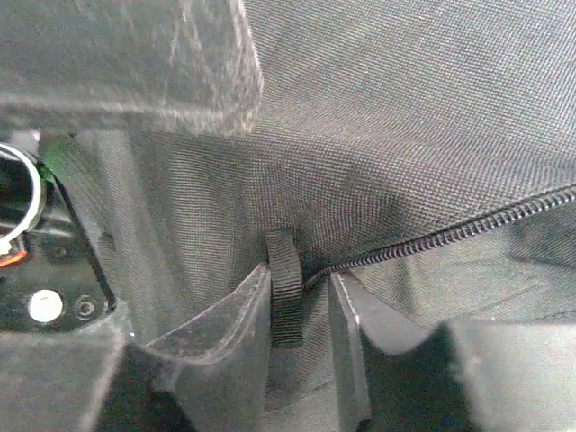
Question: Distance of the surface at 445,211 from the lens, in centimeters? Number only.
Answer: 10.2

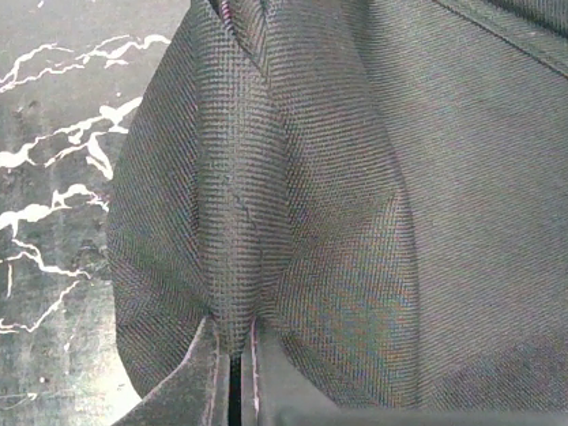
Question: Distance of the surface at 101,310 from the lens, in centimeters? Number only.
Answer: 29.2

